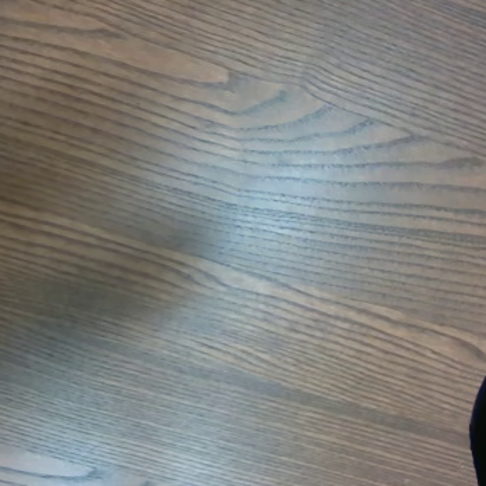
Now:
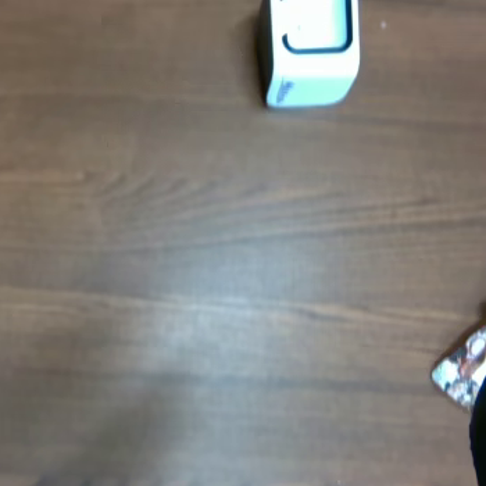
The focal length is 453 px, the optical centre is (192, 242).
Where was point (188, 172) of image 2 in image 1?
[379, 110]
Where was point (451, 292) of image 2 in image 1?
out of view
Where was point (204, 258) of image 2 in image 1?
[365, 246]
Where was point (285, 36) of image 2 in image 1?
out of view
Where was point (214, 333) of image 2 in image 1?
[347, 348]
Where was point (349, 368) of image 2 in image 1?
out of view
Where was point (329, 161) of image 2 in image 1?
out of view
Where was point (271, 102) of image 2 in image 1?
out of view
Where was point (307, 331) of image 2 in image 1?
[463, 371]
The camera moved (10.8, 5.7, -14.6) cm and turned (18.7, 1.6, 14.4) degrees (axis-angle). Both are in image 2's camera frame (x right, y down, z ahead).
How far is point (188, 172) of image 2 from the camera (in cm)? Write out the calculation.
Match in image 1: (379, 110)
Lens distortion: small
Without the rotation = (379, 110) rotated by (-18.7, -1.6, -14.4) degrees = (337, 223)
Shift in x = 337 - 188 = 149 px
Pixels from centre = 337 - 192 = 145 px
Depth = (focal length * move right - pixels from centre * move ahead) / shift = (453 * 10.8 - 145 * (-14.6)) / 149 = (4892.4 - (-2117)) / 149 = 7009.4 / 149 = 47.0 cm
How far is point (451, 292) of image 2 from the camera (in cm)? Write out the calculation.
Match in image 1: out of view, so can't triangulate
Depth by eye ~ 46.4 cm
